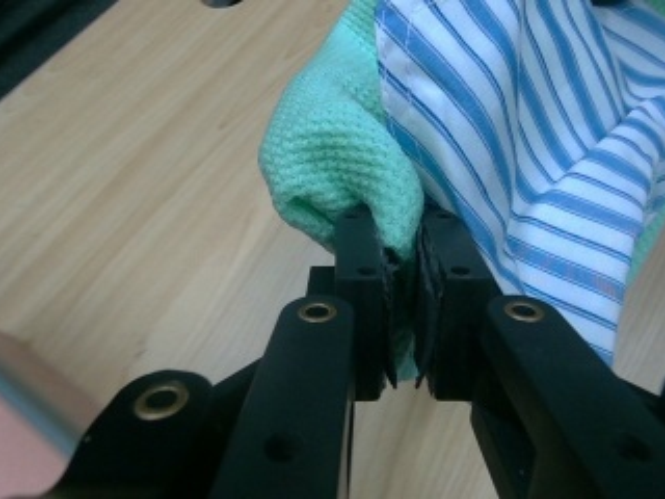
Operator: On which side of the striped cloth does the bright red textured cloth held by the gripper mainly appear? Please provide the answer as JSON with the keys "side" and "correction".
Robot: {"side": "left", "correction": "The textured cloth held by the gripper is light green, not bright red."}
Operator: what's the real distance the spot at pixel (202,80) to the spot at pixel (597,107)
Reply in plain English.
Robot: Roughly 296mm.
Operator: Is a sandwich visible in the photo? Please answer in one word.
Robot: No
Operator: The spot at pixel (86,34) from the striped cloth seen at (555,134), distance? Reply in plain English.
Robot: Best guess: 415mm.
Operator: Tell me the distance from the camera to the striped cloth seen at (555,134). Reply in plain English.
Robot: Roughly 115mm.
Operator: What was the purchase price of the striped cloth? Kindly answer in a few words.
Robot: Cannot be determined from the photo.
